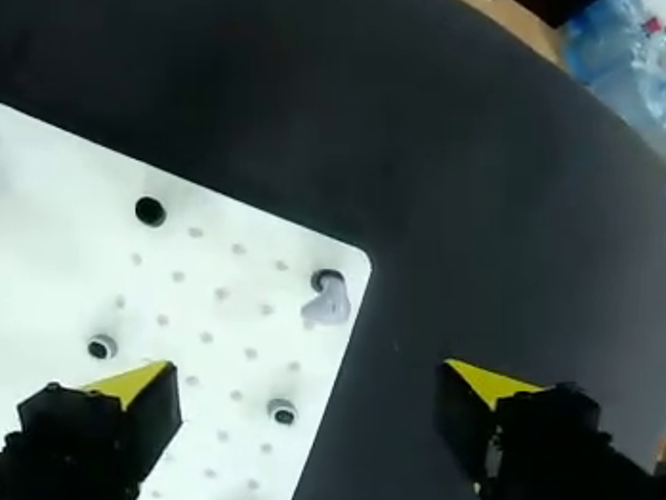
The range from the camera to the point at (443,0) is 225 mm.
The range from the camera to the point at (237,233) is 167 mm.
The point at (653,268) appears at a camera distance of 270 mm.
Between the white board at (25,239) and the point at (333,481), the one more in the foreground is the white board at (25,239).
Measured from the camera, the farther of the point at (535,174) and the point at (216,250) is the point at (535,174).
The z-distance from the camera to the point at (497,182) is 217 mm.
